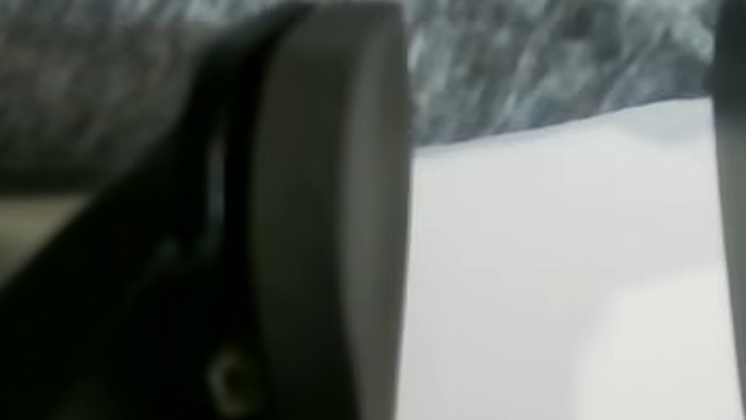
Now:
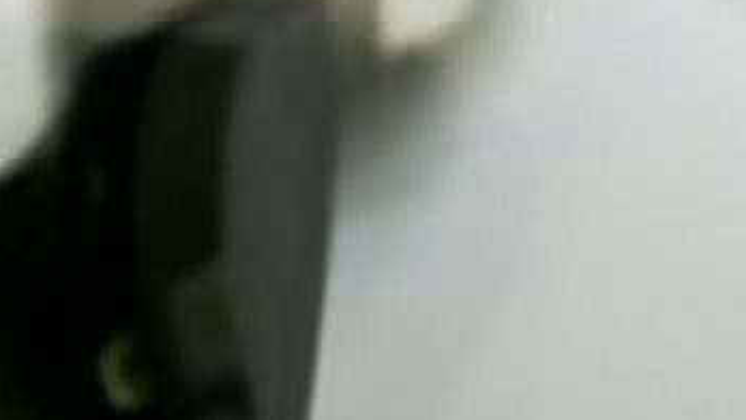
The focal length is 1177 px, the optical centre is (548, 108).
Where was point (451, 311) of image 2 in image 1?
out of view
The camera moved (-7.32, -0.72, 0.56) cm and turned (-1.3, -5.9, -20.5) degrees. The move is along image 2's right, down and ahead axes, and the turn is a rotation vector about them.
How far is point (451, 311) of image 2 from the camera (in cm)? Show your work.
In image 1: out of view, so can't triangulate
Depth ~ 15.8 cm
